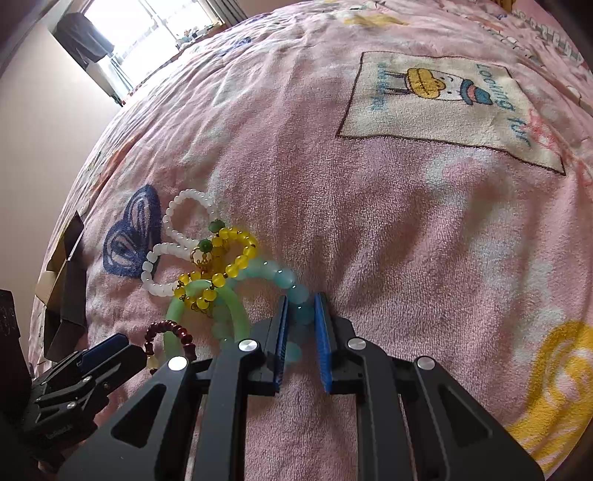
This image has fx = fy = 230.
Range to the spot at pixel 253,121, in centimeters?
17.8 cm
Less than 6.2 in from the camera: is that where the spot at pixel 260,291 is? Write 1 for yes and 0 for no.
1
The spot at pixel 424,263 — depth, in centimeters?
9.4 cm
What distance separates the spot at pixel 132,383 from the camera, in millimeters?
126 mm
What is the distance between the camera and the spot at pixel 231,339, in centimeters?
12.1 cm
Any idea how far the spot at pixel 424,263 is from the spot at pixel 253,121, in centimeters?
17.5 cm
